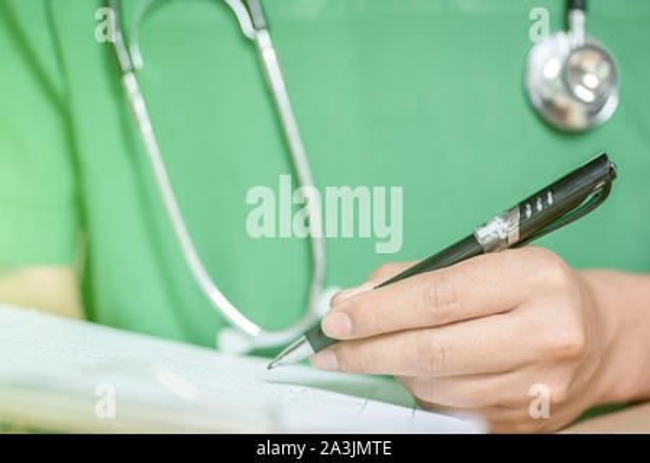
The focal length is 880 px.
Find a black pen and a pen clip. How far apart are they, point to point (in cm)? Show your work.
Black pen: at (500, 235), depth ≈ 29.0 cm
Pen clip: at (571, 214), depth ≈ 30.0 cm
Offset in the image plane ≈ 2.7 cm
Depth offset = 30.0 − 29.0 = 1.0 cm
Straight-line distance = √(offset in the image plane² + depth offset²) = √(2.7² + 1.0²) = 2.9 cm
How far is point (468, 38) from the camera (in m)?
0.368
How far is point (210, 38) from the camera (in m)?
0.382
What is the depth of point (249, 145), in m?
0.381
